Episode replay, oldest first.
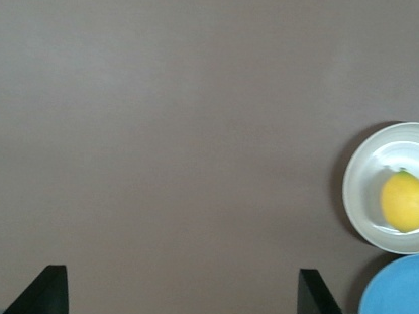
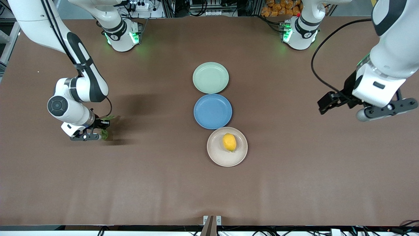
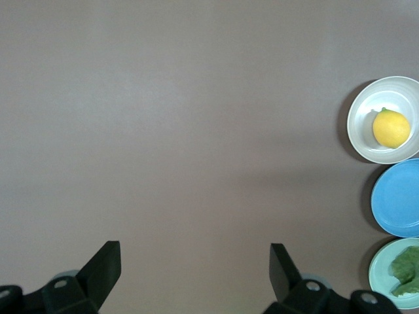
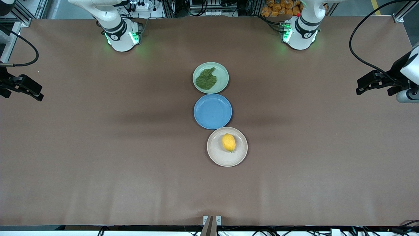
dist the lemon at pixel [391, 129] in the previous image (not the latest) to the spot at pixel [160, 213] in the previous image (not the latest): 556 mm
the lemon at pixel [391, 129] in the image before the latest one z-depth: 533 mm
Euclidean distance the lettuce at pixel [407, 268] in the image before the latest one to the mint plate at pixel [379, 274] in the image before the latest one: 68 mm
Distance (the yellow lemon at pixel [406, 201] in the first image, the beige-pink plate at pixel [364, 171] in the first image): 74 mm
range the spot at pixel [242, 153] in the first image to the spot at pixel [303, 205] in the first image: 123 mm
